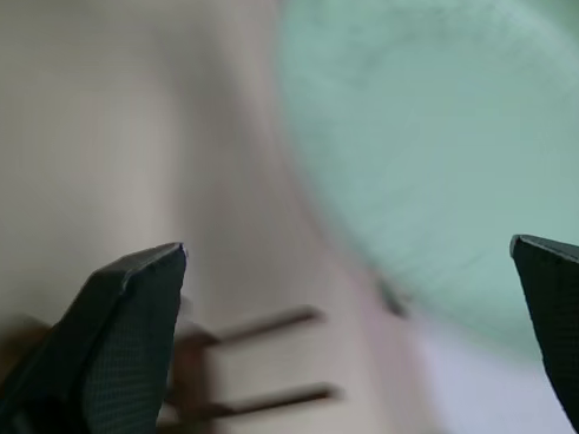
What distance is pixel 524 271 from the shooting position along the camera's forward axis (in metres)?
0.098

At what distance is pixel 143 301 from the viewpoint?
0.254 ft

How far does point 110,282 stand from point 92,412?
20mm

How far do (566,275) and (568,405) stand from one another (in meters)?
0.023

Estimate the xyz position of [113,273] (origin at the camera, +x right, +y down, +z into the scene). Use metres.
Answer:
(-0.028, 0.009, 0.076)

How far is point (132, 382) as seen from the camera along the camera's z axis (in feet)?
0.236

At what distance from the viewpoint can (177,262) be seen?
0.098 m

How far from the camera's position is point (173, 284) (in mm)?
94

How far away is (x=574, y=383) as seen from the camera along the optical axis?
78 mm

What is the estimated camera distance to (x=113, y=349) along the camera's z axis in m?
0.066

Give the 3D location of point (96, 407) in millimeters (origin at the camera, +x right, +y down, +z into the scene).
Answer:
(-26, 25, 61)

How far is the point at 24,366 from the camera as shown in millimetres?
61

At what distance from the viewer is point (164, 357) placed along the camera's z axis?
8.5 cm

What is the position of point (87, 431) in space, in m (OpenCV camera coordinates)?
(-0.026, 0.028, 0.060)
